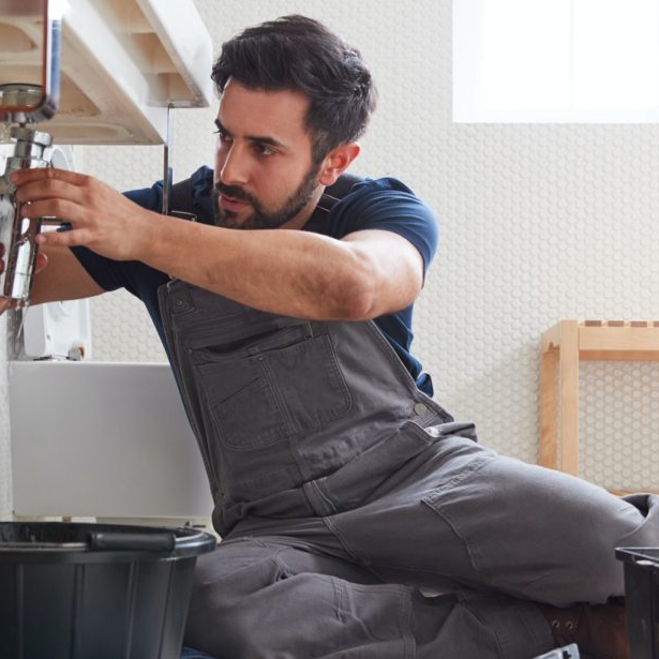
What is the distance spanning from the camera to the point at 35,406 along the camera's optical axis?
1854mm

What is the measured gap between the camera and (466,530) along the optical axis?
1.60m

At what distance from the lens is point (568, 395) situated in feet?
8.37

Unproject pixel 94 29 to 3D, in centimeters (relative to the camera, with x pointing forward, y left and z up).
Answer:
(125, 24, 30)

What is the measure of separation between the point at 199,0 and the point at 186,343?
4.55 ft

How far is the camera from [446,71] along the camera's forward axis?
284 centimetres

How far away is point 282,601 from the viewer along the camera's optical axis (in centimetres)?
151

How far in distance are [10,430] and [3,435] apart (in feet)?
0.04

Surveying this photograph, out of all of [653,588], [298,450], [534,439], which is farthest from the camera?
[534,439]

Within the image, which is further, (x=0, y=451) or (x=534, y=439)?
(x=534, y=439)

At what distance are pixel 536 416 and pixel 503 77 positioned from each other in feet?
2.71

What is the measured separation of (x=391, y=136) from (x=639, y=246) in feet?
2.03

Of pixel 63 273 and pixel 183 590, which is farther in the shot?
pixel 63 273

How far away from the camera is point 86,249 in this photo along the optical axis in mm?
1773

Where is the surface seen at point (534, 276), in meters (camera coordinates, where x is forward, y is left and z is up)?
(2.81, -0.47, 0.12)

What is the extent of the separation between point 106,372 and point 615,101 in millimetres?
1634

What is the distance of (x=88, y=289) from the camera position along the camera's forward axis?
181 cm

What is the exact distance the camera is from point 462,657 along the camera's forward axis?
5.13 feet

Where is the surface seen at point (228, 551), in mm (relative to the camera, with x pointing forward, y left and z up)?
(1591, 130, -287)

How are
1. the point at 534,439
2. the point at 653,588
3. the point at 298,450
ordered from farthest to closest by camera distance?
1. the point at 534,439
2. the point at 298,450
3. the point at 653,588

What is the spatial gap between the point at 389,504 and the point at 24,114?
29.5 inches

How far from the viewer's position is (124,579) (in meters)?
1.18
